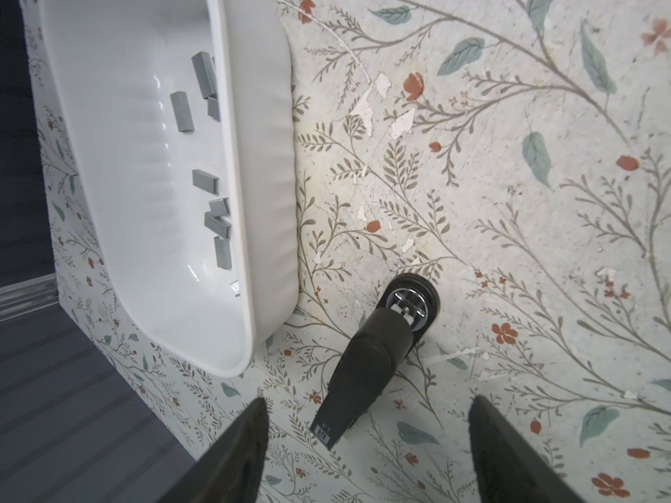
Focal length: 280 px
Operator: What's the sideways correction so the jaws line up with the tray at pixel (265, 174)?
Robot: 2.3 inches left, more or less.
Operator: How much more must the gripper move forward for its fingers to be level with the tray?
Robot: Looks like 4.3 inches.
Operator: Gripper vs the tray in the camera picture: move up or move down to point straight at it?
Robot: Nudge it up.
